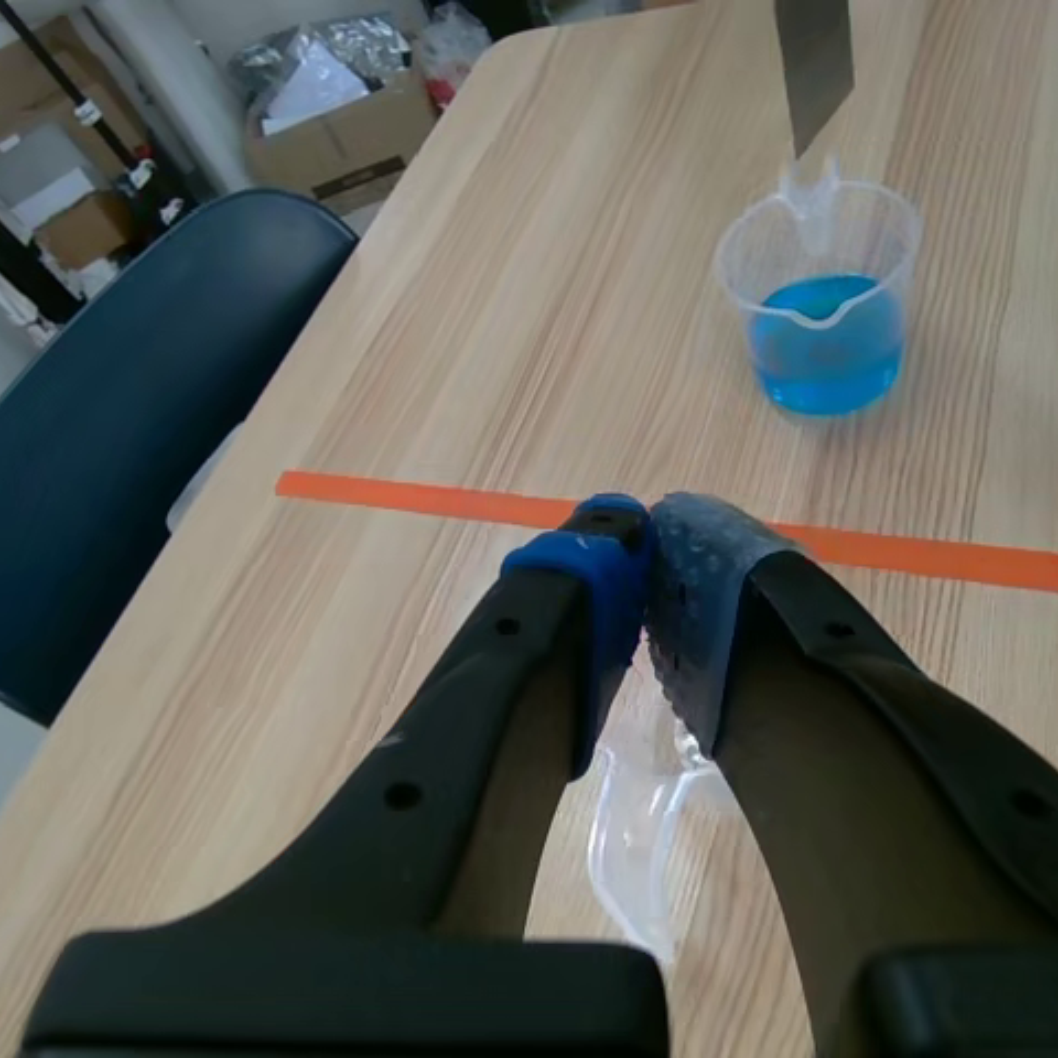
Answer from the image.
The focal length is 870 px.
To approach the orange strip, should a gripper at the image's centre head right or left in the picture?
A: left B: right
B
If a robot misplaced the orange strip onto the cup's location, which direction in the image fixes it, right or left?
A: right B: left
A
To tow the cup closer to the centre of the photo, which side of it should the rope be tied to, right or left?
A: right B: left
B
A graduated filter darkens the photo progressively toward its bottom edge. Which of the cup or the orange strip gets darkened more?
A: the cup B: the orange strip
B
